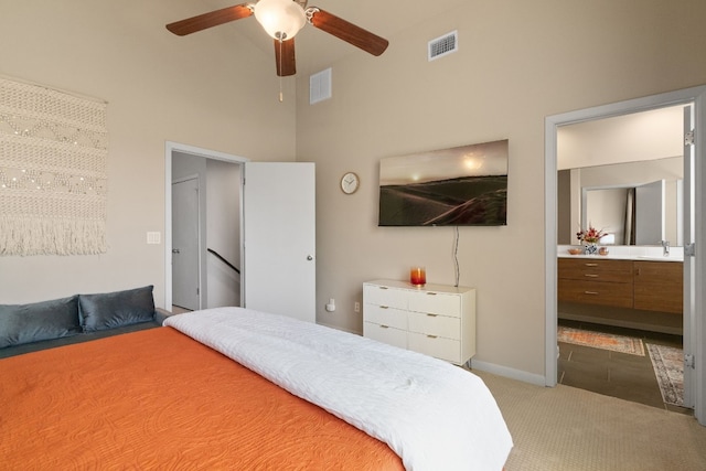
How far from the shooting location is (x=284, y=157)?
4.27m

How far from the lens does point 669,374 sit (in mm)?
2707

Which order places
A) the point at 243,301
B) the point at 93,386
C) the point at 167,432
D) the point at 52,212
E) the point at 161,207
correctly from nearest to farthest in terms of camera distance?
the point at 167,432 → the point at 93,386 → the point at 52,212 → the point at 161,207 → the point at 243,301

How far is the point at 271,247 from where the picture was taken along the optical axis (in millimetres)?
3861

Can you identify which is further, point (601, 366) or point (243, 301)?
point (243, 301)

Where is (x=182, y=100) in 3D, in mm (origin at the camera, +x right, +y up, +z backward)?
(-1657, 1308, -3270)

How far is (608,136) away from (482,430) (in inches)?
174

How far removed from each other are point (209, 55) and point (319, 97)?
1.26 meters

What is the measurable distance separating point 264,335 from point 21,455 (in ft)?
2.77

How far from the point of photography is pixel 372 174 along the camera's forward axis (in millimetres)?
3633

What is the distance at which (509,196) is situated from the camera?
8.96ft

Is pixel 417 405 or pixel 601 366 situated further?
pixel 601 366

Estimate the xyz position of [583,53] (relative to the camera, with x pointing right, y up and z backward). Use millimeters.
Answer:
(1644, 1301, -2404)

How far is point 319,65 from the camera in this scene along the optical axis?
13.3 ft

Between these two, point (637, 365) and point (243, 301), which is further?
point (243, 301)

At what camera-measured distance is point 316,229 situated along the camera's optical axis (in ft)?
13.7

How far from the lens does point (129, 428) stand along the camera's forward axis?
3.04ft

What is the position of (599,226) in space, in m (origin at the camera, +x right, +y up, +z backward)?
(3.15, 0.11, -4.30)

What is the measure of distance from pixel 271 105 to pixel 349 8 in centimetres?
147

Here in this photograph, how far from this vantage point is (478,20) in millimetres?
2857

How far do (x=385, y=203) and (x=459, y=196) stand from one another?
30.6 inches

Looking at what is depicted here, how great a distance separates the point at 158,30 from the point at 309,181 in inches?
77.5

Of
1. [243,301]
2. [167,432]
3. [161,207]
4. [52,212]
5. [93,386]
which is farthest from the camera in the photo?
[243,301]
